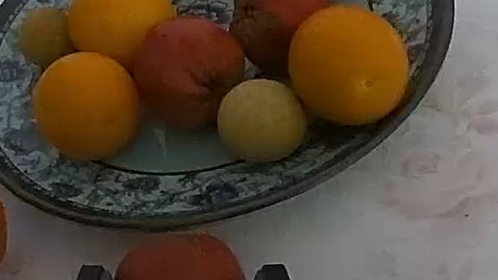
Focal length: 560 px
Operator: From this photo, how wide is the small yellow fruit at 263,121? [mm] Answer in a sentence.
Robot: The breadth of the small yellow fruit at 263,121 is about 22 millimetres.
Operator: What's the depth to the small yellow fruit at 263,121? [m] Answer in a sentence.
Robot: From the viewpoint of this photo, the small yellow fruit at 263,121 is 0.141 metres away.
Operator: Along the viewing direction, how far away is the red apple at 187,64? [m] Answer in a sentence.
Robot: The camera is separated from the red apple at 187,64 by 0.153 metres.
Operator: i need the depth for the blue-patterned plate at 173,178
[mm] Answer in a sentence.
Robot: The distance between the lens and the blue-patterned plate at 173,178 is 160 millimetres.
